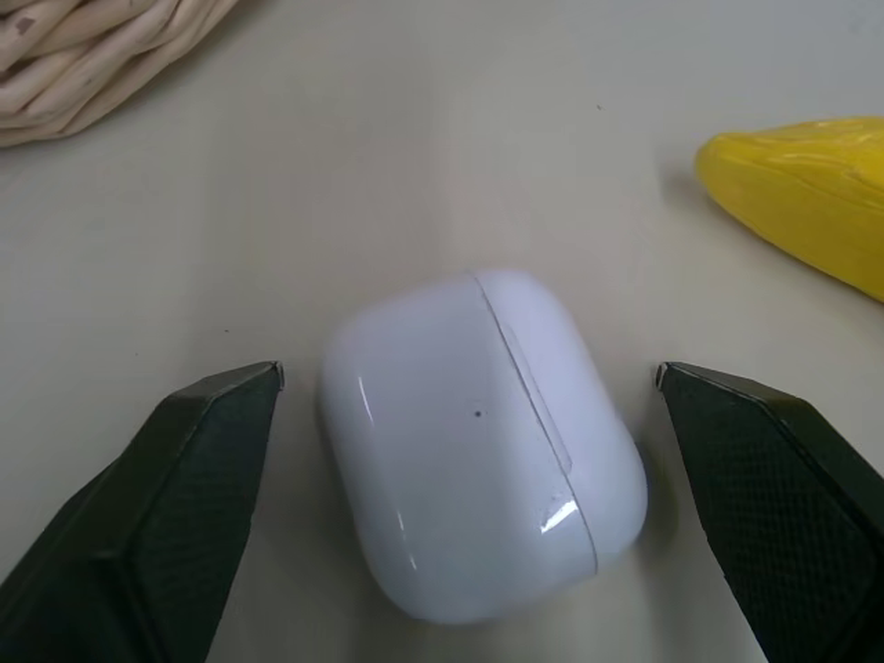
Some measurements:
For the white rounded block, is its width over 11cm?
No.
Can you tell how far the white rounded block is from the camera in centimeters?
Roughly 7.9cm.
